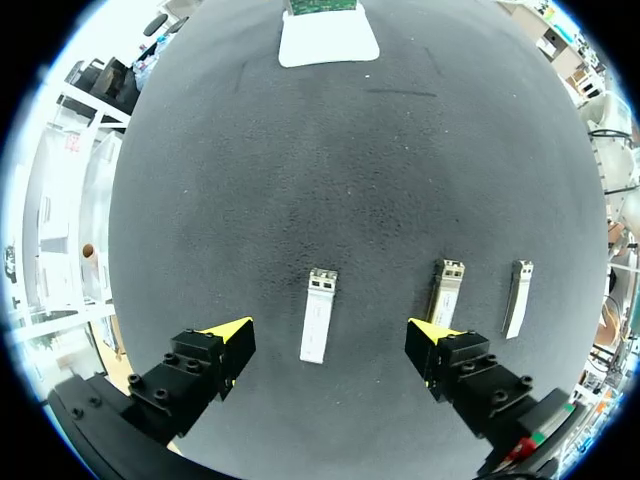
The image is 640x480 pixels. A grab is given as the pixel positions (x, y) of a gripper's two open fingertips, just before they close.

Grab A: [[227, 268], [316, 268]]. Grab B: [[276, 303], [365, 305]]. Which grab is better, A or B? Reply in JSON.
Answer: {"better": "B", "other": "finger_hits_object"}

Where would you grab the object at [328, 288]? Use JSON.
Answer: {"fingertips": [[287, 312], [349, 323]]}

